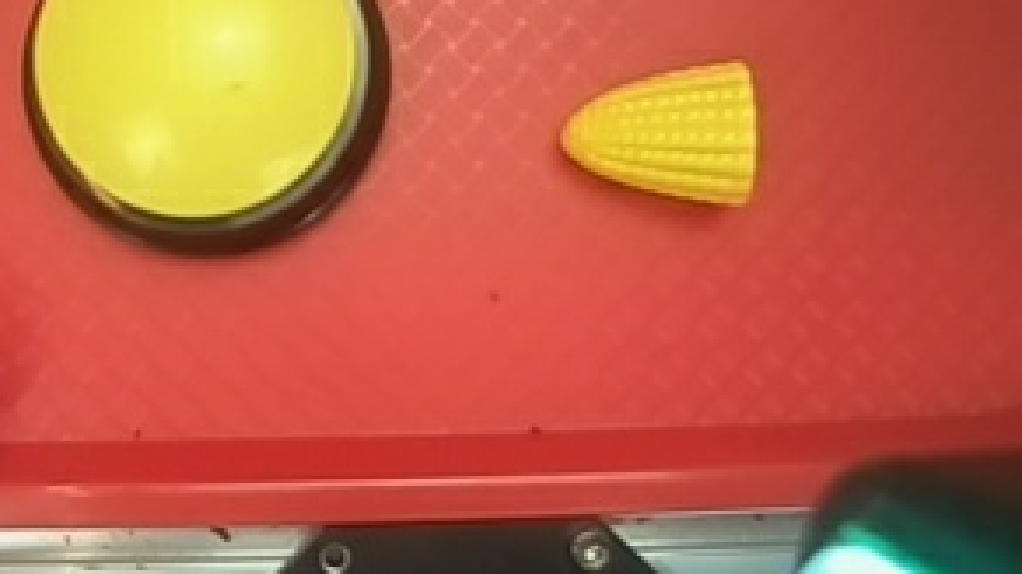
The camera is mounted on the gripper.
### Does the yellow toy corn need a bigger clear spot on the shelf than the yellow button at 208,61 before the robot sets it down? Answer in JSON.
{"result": "no"}

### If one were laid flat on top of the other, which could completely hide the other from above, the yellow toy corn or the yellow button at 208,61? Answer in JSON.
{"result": "the yellow button"}

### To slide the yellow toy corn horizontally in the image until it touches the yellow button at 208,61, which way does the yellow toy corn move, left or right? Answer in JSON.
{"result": "left"}

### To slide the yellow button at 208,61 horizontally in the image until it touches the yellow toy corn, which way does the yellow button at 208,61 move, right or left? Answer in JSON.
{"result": "right"}

